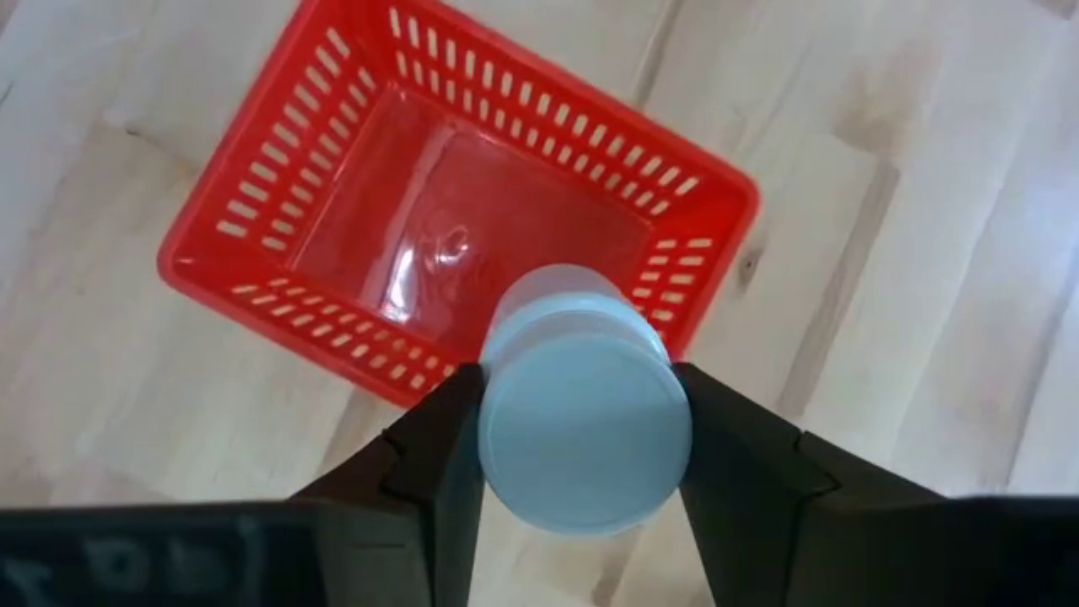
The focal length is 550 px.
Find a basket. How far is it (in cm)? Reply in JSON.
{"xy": [429, 169], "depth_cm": 21.7}
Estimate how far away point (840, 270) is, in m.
0.234
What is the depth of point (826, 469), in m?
0.066
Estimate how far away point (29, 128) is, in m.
0.207
